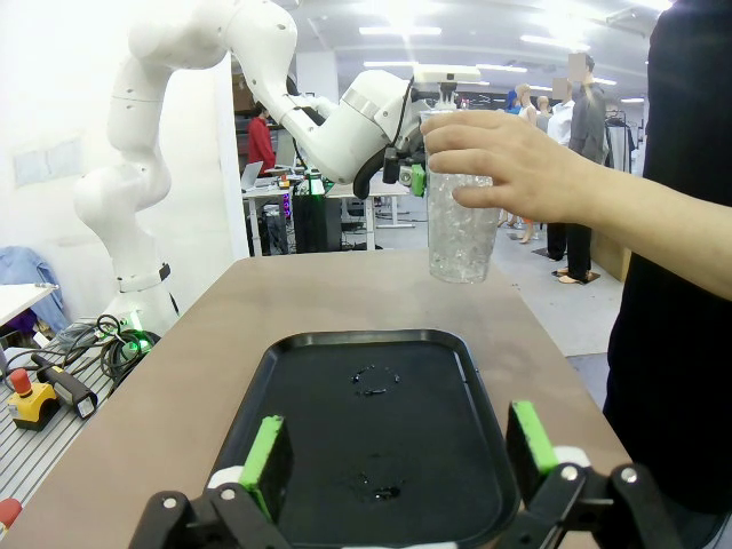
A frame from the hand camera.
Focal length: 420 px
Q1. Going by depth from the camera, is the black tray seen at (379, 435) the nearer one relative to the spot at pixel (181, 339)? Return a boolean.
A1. True

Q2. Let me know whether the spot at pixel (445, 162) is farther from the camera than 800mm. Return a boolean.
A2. False

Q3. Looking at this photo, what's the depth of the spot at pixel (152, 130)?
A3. 72.5cm.

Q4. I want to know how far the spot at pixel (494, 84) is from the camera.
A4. 504.9cm.

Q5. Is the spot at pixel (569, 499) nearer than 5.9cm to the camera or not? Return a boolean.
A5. False

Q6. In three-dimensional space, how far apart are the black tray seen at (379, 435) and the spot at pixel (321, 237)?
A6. 276.8cm.

